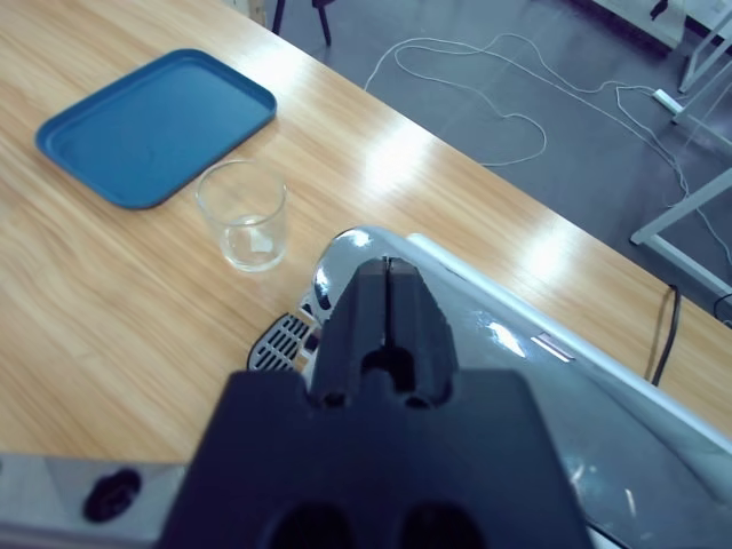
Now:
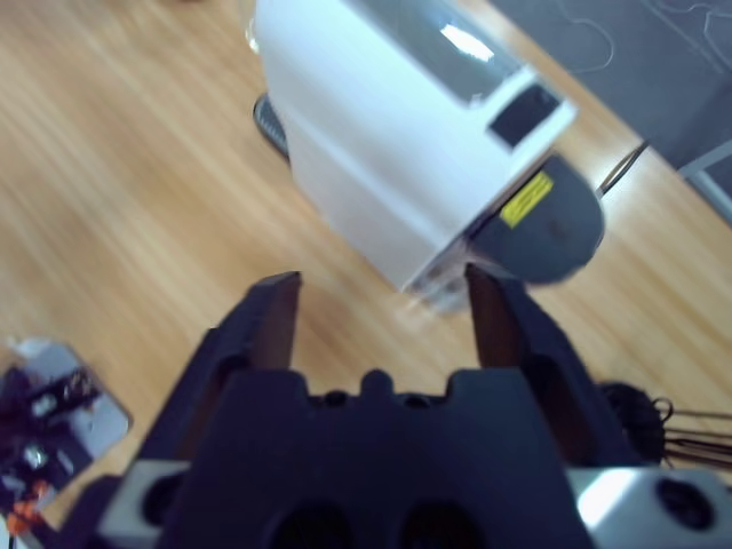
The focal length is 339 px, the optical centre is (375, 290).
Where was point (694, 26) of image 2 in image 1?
[609, 102]
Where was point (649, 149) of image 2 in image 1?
[679, 294]
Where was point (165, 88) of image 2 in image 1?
[117, 345]
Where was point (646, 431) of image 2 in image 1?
out of view
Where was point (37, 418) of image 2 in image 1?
out of view
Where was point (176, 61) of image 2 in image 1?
[130, 301]
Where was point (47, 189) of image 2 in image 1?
out of view
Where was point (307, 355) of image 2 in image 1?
out of view
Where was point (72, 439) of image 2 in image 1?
out of view
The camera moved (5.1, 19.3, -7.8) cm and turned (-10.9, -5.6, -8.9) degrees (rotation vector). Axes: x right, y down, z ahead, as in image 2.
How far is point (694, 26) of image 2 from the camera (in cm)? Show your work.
Same point in image 1: (609, 102)
Lens distortion: too large to triangulate
Depth: about 172.6 cm
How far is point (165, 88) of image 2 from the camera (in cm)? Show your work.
Same point in image 1: (117, 345)
Lens distortion: small
Without the rotation = (117, 345) rotated by (10.9, 5.6, 8.9) degrees = (166, 243)
Parallax in y = 243 - 88 = 155 px
Pixels from centre = 243 - 290 = -47 px
Depth = (focal length * move down - pixels from centre * move ahead) / parallax = (339 * 19.3 - (-47) * (-7.8)) / 155 = (6542.7 - 366.6) / 155 = 6176.1 / 155 = 39.8 cm
